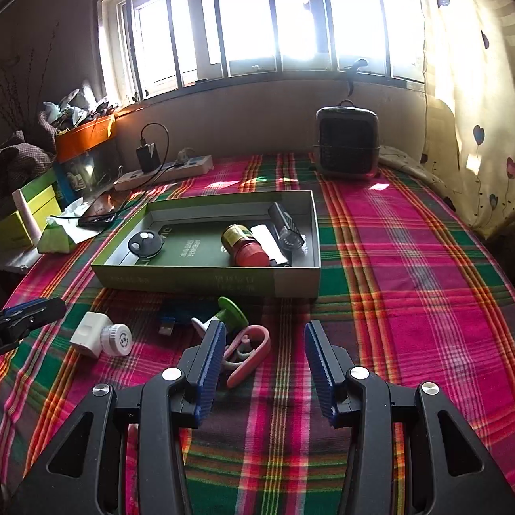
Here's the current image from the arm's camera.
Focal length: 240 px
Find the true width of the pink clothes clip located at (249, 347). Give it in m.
Roughly 0.024 metres.
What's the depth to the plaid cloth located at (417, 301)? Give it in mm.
Roughly 188 millimetres.
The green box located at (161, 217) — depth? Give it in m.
Roughly 0.340 metres.
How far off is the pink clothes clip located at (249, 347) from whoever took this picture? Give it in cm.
Roughly 17.0 centimetres.
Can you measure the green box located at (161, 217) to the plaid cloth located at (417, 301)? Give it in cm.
Roughly 34.6 centimetres.
